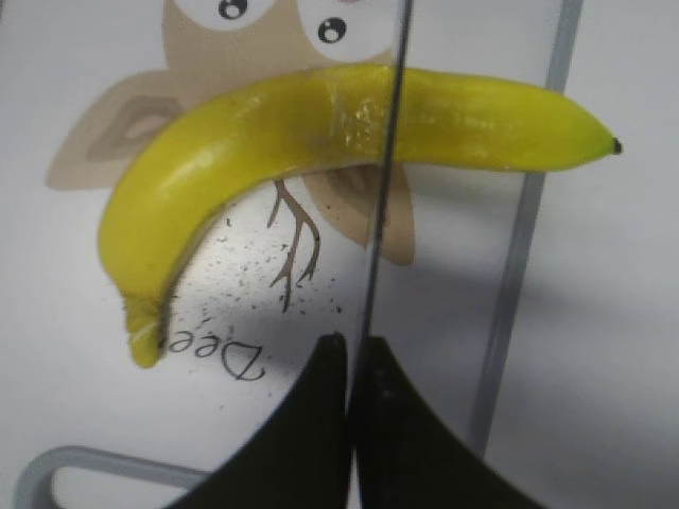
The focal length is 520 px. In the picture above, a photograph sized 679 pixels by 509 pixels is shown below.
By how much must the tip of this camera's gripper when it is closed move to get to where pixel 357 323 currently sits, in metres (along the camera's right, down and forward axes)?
(0.003, 0.000, 0.081)

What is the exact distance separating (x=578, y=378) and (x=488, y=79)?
0.124 m

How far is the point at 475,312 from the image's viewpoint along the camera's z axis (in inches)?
7.99

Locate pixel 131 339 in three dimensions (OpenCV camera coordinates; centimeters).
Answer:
(-7.2, 3.5, 18.0)

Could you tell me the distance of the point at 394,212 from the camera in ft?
0.652

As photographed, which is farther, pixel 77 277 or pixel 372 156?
pixel 77 277

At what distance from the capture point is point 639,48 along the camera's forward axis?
8.05 inches

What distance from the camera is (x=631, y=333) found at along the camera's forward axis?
211 millimetres

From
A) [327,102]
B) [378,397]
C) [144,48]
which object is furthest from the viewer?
[144,48]

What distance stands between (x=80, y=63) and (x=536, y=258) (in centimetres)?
18.7

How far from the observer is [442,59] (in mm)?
197

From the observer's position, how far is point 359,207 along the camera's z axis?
198 millimetres

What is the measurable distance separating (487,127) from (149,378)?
0.151 meters

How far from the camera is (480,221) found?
0.201 m

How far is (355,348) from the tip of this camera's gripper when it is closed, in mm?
82

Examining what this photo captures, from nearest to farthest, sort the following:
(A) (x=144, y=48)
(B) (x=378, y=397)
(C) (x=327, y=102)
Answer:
(B) (x=378, y=397) < (C) (x=327, y=102) < (A) (x=144, y=48)

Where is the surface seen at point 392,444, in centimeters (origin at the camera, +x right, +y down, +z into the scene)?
(0.7, 3.0, 7.6)

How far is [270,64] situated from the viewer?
0.634ft

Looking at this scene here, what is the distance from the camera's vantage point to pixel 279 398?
0.658 feet

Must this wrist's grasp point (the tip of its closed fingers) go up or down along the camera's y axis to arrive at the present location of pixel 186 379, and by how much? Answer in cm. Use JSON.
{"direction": "down", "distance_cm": 2.1}

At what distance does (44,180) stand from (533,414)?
0.208 metres

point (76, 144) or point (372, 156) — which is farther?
point (76, 144)

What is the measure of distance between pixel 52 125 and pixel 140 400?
0.349ft

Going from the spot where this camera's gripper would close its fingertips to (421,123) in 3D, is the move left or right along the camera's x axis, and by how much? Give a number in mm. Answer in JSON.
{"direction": "right", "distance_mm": 23}

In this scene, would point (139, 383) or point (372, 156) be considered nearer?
point (372, 156)

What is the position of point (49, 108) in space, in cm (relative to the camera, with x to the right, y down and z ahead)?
(-10.6, -4.7, 19.1)
